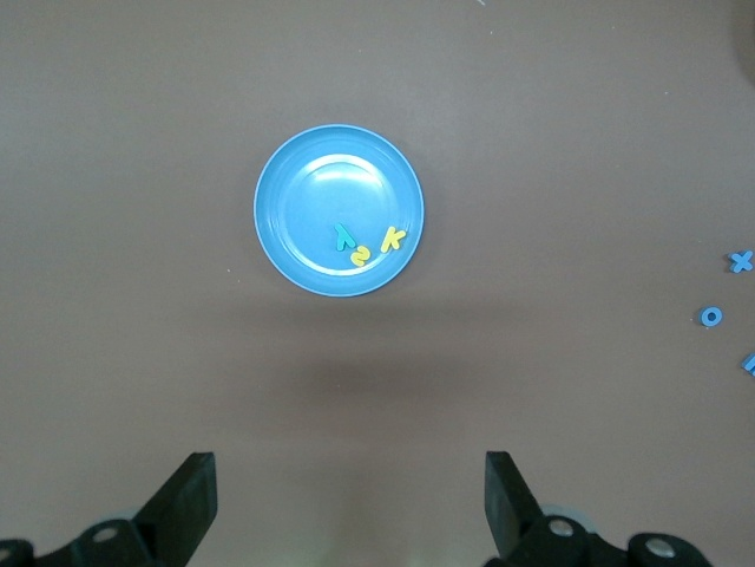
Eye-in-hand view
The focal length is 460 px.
Straight-line range from the fingertips to the blue plate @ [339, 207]: 0.419 metres.
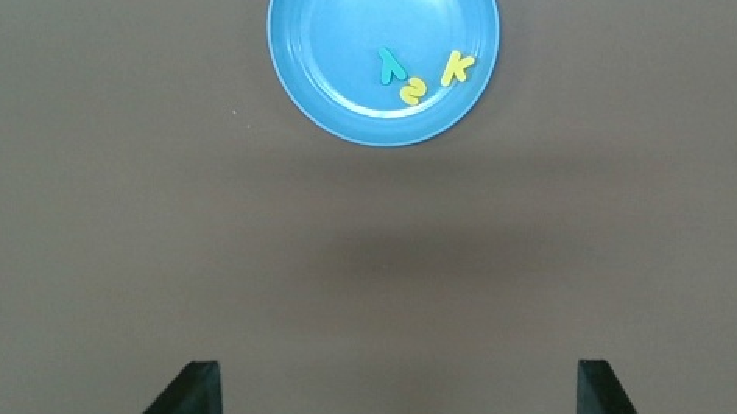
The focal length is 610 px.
Straight-line range from the fingertips to the blue plate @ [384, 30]: 0.405 metres.
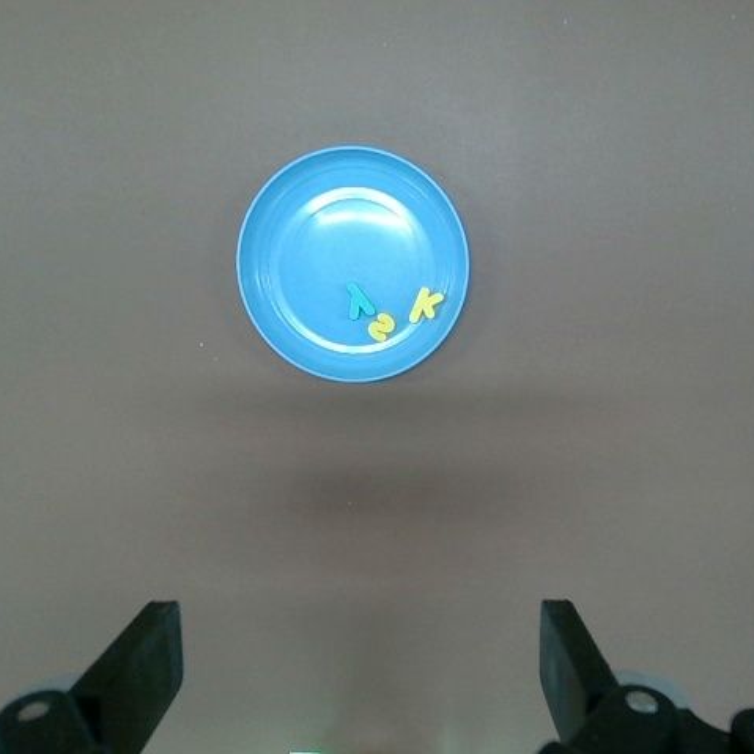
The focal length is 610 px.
Straight-line range from the fingertips to the blue plate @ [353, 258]: 0.411 metres.
